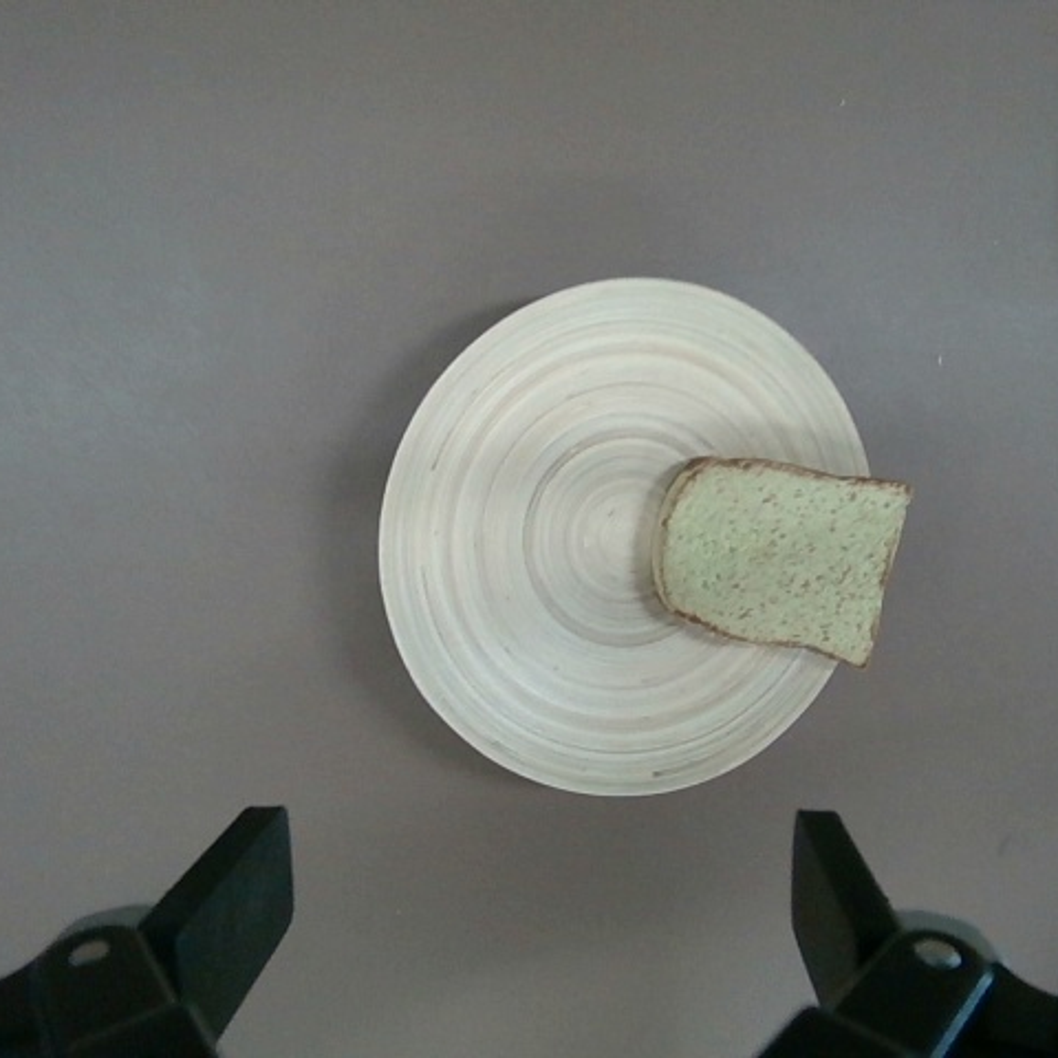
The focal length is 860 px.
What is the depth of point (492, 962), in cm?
54.0
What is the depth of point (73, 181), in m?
0.420
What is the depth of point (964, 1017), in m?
0.094
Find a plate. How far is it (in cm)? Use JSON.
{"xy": [545, 552], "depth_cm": 50.4}
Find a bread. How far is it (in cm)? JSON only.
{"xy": [783, 556], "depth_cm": 51.1}
